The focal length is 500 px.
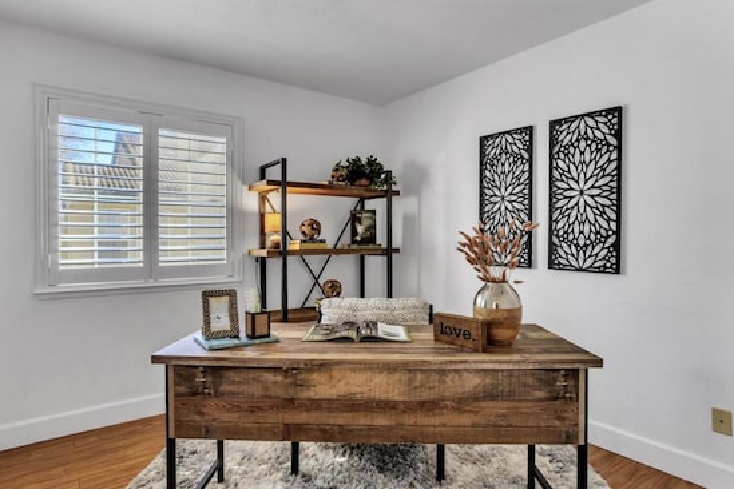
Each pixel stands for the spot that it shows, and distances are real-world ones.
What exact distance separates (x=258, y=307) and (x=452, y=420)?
0.87 m

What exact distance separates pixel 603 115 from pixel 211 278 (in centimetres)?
280

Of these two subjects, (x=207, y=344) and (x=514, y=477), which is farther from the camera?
(x=514, y=477)

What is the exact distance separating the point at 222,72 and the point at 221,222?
1.11 m

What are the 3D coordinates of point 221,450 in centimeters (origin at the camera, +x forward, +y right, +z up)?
(237, -70, -99)

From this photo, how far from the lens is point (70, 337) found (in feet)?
10.1

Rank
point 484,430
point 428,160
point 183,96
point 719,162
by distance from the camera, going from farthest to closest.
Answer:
point 428,160 > point 183,96 > point 719,162 > point 484,430

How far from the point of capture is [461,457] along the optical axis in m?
2.69

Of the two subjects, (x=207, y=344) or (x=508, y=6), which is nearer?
(x=207, y=344)

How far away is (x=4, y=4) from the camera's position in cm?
264

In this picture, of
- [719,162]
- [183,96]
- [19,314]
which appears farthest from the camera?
[183,96]

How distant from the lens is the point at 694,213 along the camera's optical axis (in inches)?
100

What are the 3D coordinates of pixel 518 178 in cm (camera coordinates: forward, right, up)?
(336, 102, 45)

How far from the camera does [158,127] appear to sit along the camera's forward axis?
3.38m

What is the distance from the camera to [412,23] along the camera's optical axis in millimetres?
2907

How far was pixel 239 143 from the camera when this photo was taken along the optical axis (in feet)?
12.3

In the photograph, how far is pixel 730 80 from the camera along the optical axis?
2419 mm

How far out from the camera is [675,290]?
8.63ft

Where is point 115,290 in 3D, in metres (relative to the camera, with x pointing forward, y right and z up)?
(3.22, -1.64, -0.30)

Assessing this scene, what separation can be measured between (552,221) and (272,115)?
2260 mm

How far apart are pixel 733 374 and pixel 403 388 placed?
177 centimetres

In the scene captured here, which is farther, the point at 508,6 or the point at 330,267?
the point at 330,267

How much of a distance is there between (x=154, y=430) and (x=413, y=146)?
2925 millimetres
